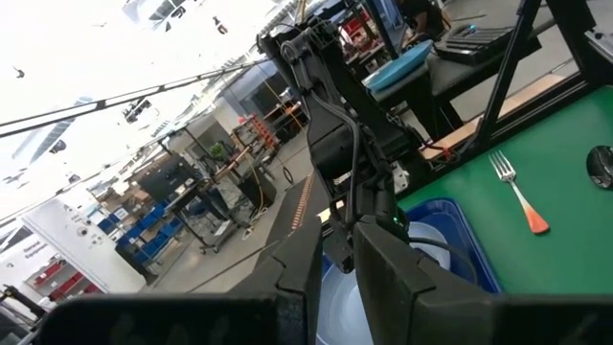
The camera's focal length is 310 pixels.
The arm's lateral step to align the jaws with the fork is 30cm right.
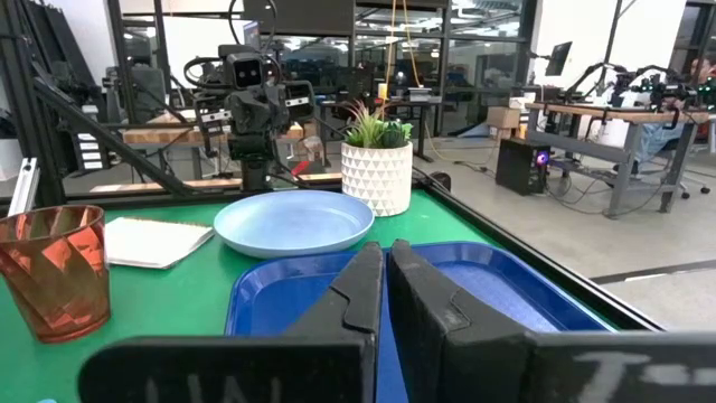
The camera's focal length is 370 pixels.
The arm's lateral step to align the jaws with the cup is 27cm left.
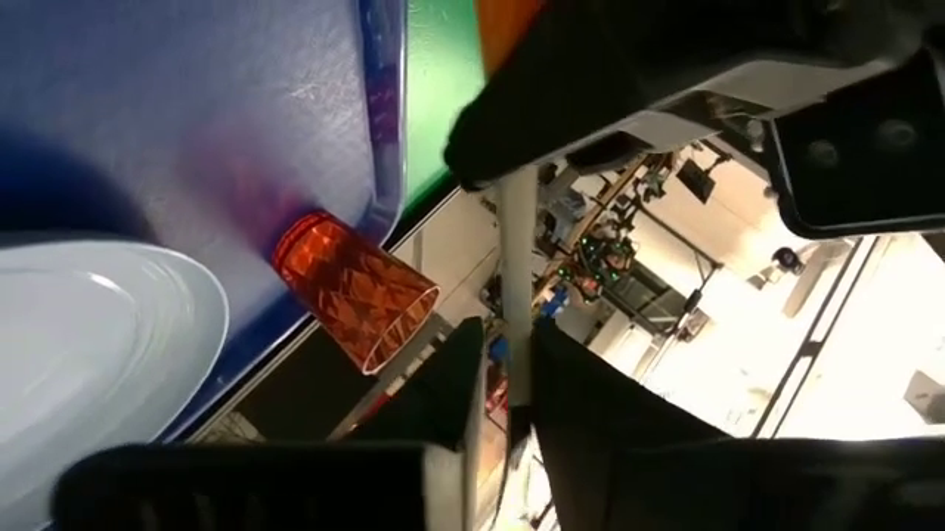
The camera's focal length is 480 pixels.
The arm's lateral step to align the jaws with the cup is 9cm left.
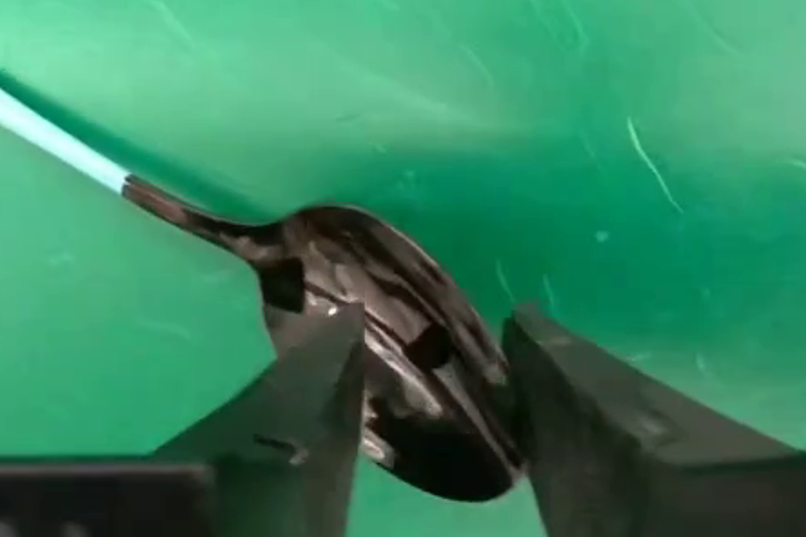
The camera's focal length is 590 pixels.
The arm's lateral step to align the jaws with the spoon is 2cm left.
